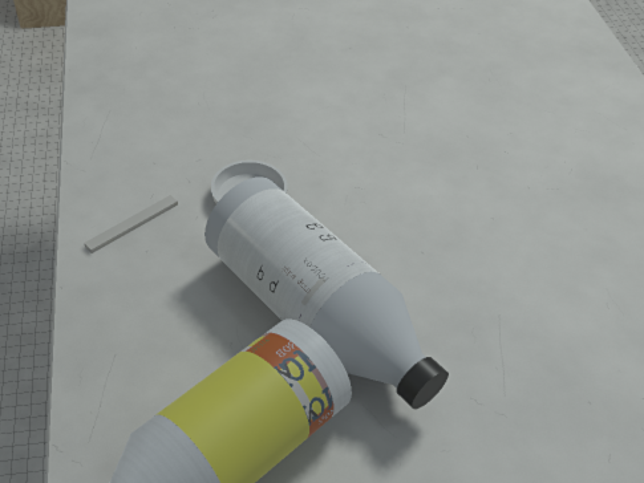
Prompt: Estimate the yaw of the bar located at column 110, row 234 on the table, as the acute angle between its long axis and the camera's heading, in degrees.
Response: 43 deg

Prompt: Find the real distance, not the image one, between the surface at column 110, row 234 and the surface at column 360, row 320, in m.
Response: 0.216 meters

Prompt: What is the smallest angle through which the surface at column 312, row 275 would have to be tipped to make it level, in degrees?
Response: 26 deg

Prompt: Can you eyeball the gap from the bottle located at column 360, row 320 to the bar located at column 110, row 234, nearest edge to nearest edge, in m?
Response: 0.066 meters

